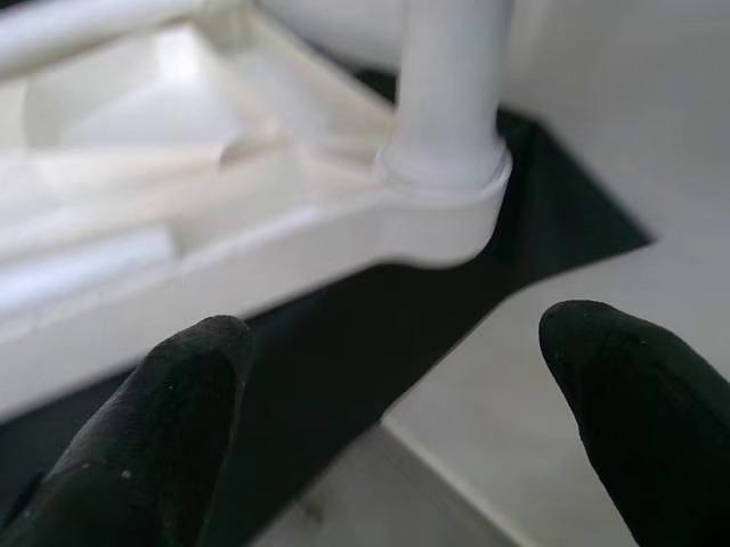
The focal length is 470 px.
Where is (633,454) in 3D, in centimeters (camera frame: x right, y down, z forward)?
(4.2, 2.9, 7.3)

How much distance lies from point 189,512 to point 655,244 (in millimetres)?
357

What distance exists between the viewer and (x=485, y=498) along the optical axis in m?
0.840

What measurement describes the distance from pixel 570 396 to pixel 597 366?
0.038 ft

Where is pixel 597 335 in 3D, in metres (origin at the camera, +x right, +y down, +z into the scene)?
(0.042, 0.012, 0.085)

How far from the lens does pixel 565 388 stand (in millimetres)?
93

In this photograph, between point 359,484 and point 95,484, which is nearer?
point 95,484

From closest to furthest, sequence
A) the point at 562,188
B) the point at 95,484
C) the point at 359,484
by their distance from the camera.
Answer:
1. the point at 95,484
2. the point at 562,188
3. the point at 359,484

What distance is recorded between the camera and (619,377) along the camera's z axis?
3.03 inches

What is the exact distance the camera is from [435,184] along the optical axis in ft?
0.703

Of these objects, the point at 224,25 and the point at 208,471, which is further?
the point at 224,25

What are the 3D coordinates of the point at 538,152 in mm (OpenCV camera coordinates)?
(120, -86, 328)

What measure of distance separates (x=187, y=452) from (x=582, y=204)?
0.330 metres

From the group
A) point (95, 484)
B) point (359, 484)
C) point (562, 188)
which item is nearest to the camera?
point (95, 484)

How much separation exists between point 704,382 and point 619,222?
30.3 cm

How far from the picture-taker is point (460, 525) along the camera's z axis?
0.885 meters

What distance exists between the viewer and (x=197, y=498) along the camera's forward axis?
6.7 centimetres

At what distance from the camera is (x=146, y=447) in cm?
6.1

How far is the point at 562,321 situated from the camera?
0.314ft

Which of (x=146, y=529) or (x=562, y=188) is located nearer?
(x=146, y=529)

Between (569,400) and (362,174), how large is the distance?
6.21 inches

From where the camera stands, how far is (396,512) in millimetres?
889

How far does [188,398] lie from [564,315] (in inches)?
2.91
